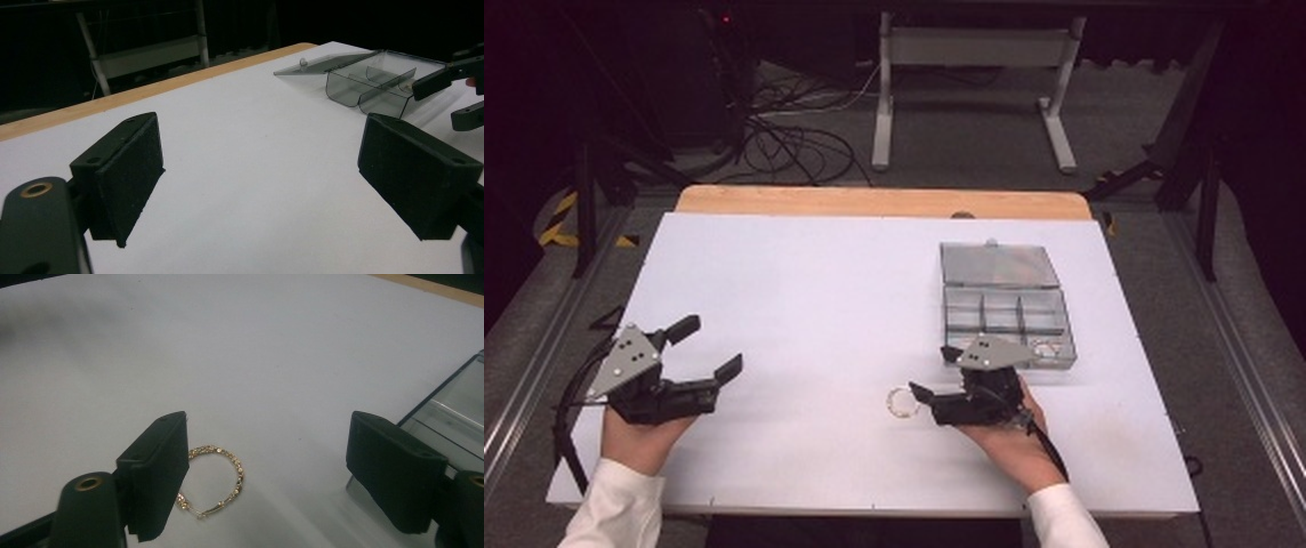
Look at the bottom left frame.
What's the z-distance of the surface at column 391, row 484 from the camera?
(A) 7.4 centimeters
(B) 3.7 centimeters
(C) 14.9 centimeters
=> (A)
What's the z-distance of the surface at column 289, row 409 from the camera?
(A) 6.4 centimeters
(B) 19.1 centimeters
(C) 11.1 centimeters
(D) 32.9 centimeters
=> (B)
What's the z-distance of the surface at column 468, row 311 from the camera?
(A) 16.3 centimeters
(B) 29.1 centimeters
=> (B)
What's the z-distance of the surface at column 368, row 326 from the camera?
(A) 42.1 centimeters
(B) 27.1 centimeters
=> (B)
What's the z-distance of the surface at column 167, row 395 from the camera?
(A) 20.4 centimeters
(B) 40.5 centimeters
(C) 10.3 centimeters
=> (A)
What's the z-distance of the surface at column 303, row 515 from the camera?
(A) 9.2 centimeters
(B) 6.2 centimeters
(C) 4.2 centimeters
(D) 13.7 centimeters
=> (D)
